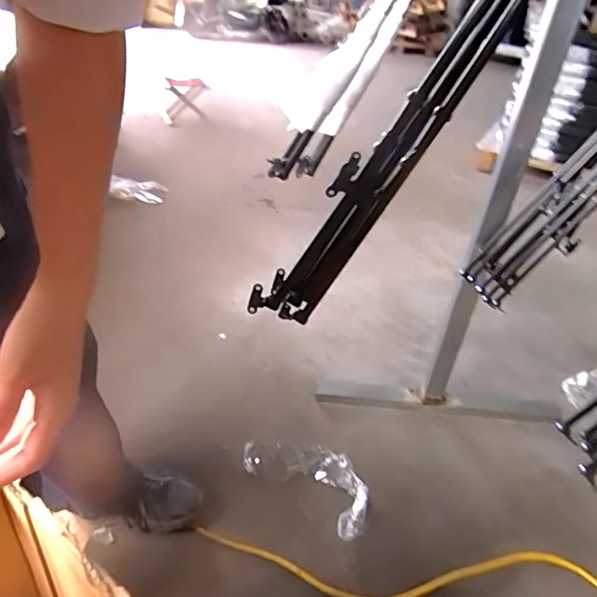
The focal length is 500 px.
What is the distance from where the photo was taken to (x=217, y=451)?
3.556 ft

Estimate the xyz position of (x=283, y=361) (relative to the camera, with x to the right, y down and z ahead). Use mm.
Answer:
(-40, 170, 1331)

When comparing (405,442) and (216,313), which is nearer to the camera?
(405,442)

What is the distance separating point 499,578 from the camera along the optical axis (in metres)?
0.883

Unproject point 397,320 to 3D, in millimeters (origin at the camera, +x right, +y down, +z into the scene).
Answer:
(308, 69, 1548)

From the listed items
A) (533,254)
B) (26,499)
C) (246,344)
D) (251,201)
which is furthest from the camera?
(251,201)

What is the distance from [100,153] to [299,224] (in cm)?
173.2

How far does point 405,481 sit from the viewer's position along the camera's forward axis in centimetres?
105.3

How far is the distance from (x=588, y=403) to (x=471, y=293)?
0.504 m

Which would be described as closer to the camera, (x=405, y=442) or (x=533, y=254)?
(x=533, y=254)

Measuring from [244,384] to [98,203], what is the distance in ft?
3.178

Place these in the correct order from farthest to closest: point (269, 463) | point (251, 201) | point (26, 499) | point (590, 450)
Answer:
point (251, 201) → point (269, 463) → point (590, 450) → point (26, 499)

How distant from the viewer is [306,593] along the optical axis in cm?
89.1

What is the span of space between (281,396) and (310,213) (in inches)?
39.44

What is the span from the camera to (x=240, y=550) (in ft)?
3.038

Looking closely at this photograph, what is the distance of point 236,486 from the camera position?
39.79 inches

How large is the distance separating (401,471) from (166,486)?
49.5 cm

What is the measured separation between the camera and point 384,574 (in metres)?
0.881

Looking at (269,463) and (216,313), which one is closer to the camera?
(269,463)

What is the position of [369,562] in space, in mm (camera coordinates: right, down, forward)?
(129, 480, 901)

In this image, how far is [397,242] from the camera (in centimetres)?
202.9

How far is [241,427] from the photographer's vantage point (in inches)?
45.09

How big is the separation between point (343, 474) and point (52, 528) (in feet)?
2.517
